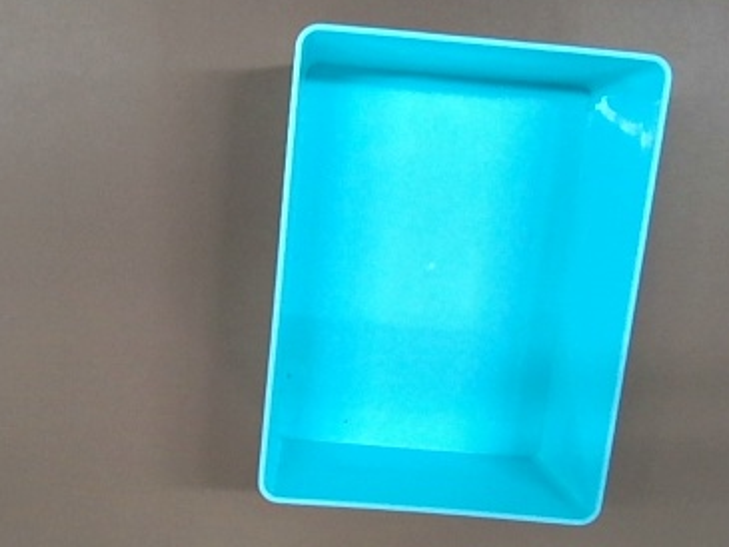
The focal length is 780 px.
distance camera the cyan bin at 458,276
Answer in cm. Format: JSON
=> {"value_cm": 62.6}
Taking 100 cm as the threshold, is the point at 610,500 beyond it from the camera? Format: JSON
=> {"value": false}
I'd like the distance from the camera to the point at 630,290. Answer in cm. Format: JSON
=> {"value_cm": 54.4}
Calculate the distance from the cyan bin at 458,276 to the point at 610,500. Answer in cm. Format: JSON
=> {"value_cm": 23.3}
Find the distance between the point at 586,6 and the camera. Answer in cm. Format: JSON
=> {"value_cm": 60.7}
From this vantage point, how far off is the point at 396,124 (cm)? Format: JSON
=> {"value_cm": 60.4}
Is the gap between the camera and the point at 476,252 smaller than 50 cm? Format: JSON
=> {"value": false}
